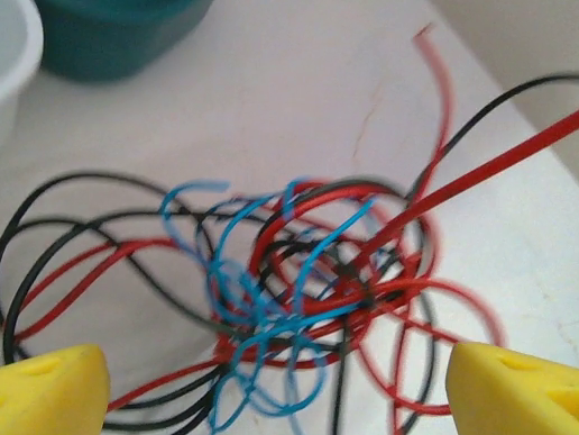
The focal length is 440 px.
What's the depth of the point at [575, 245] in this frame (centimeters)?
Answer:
~42.1 cm
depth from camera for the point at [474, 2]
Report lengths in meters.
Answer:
~0.538 m
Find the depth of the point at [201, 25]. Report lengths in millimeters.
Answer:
~310 mm
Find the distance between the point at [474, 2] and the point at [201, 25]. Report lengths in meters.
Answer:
~0.390 m
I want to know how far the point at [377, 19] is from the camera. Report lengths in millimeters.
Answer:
~432 mm
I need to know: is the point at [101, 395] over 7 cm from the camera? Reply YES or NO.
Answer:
YES
